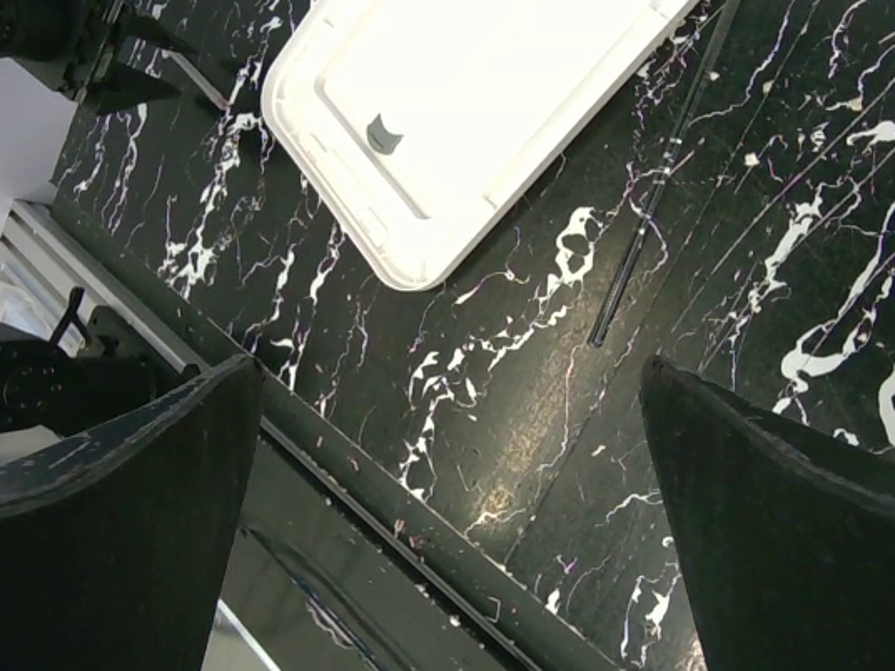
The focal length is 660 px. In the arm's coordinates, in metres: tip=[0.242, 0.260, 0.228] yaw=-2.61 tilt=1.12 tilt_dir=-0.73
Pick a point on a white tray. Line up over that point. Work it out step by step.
White tray: at (490, 9)
Where the gripper would land: (681, 387)
Error right in the picture ~ -0.096 m
Error up in the picture ~ 0.229 m
Picture right, in the arm's axes = (cos(yaw), sin(yaw)) = (cos(-2.61), sin(-2.61)) = (-0.862, -0.507)
Picture up, in the arm's axes = (-sin(yaw), cos(yaw)) = (0.507, -0.862)
Move = error right * picture right + error up * picture up = -0.096 * (-0.862, -0.507) + 0.229 * (0.507, -0.862) = (0.199, -0.149) m
Goal = tip + move = (0.242, 0.260) + (0.199, -0.149) = (0.441, 0.111) m
Length of the move = sqrt(0.199**2 + (-0.149)**2) = 0.249 m
Lined up to begin with (within 0.02 m)? 0.249 >= 0.02, so no
